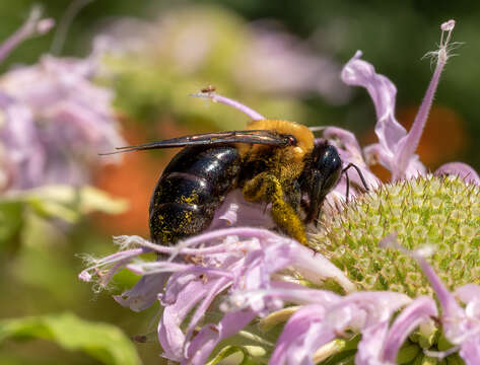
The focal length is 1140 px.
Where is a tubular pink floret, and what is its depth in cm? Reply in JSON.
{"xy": [427, 99], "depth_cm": 11.6}
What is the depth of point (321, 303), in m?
0.094
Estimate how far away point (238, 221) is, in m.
0.112
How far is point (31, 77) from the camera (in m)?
0.157
